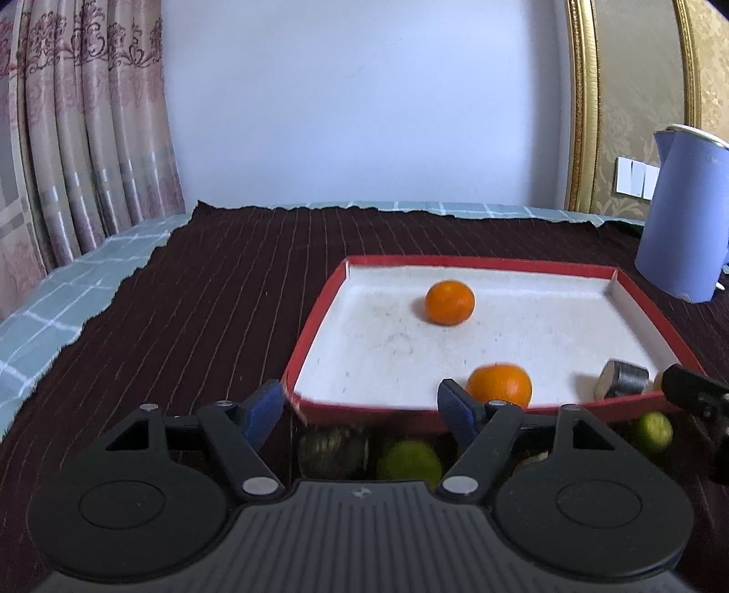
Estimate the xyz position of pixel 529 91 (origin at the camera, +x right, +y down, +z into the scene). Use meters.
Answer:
(0.425, -0.536, 0.664)

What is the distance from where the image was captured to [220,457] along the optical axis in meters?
0.069

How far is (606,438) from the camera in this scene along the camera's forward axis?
6.5 centimetres

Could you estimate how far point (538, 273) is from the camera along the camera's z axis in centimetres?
32.6

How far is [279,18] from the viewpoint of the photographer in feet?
2.278

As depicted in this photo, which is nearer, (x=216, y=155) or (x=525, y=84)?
(x=525, y=84)

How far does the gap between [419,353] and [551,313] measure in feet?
0.483

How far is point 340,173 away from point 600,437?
3.106 feet

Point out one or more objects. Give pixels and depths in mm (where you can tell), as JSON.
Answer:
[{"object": "blue kettle", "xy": [683, 219]}, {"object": "red-rimmed white tray", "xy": [477, 262], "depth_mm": 332}, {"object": "dark cylinder", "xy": [621, 386], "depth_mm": 176}, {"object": "dark round fruit", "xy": [332, 450], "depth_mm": 174}, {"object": "checked table cover", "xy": [69, 297], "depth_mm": 394}]

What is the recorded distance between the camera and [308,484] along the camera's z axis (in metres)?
0.062

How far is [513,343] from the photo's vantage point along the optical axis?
0.269 metres

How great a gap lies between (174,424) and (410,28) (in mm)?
949

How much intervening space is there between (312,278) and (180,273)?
0.198 metres

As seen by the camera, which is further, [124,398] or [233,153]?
[233,153]

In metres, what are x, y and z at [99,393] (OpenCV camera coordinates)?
(-0.232, 0.079, 0.227)

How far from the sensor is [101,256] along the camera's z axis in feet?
1.790

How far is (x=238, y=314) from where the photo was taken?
330 mm

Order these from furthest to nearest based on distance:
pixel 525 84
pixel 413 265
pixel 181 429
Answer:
pixel 525 84
pixel 413 265
pixel 181 429
